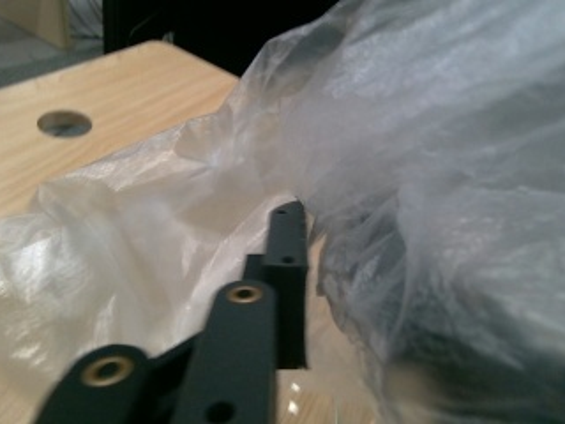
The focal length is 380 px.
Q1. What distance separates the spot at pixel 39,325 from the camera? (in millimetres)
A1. 243 millimeters.

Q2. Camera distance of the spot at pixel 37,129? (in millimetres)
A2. 383 millimeters.

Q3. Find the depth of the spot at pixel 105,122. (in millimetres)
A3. 418 millimeters.

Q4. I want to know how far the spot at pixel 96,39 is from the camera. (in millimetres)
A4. 1871 millimeters.

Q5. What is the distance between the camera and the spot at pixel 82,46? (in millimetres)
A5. 1790 millimeters.

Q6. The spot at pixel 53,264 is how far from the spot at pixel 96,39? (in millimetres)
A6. 1982 millimeters.

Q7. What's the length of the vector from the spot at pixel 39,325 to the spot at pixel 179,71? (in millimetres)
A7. 400 millimeters.

